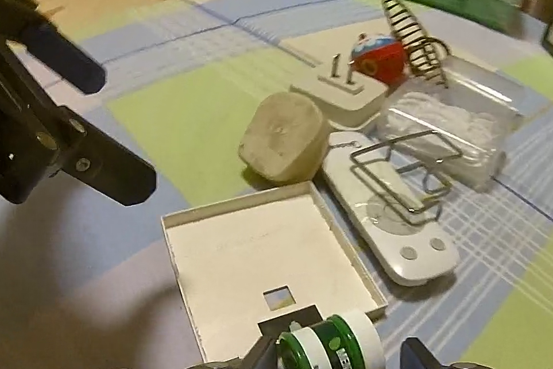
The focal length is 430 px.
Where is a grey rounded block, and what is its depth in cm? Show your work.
Location: (282, 143)
Edge pixels: (266, 180), (308, 97)
Apparent size = sqrt((308 - 266)^2 + (180 - 97)^2) = 93 px
True size: about 5.0 cm
Depth = focal length * true size / apparent size = 430 * 5.0 / 93 = 23.1 cm
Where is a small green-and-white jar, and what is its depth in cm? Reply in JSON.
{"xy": [330, 360], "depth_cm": 14.6}
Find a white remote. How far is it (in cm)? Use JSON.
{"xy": [392, 219], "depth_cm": 21.1}
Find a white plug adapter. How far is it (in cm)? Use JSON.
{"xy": [340, 93], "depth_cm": 26.9}
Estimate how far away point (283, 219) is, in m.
0.221
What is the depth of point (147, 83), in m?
0.295
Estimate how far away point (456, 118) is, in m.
0.277
